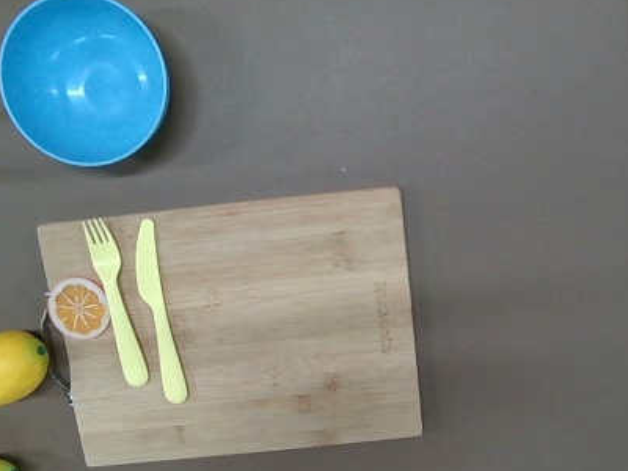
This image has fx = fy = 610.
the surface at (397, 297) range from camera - 55.0 cm
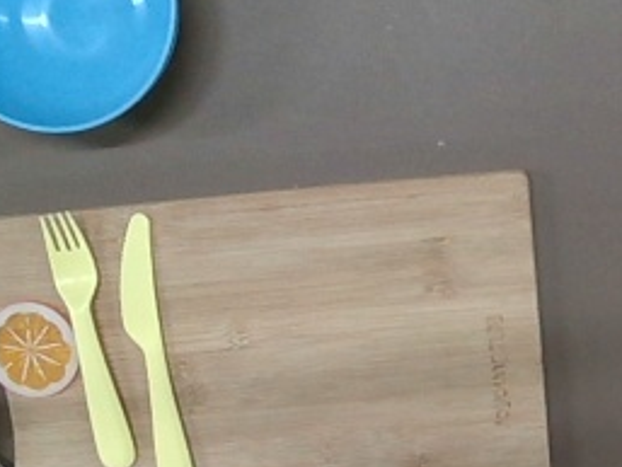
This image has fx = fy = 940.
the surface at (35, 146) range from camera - 59.1 cm
